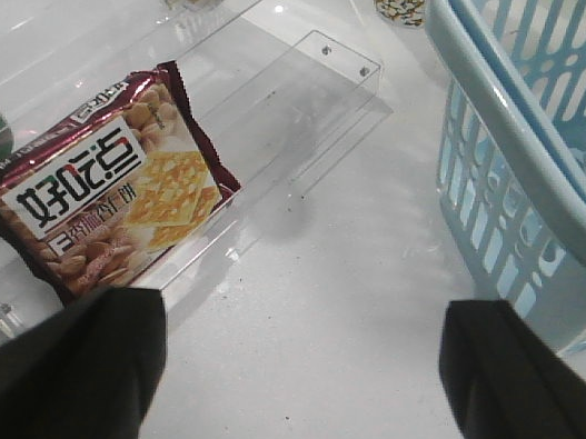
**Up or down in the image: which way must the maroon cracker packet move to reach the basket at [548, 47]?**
Up.

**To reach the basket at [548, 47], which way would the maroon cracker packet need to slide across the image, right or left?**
Right.

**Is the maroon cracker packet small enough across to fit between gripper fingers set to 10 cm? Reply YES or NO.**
NO.

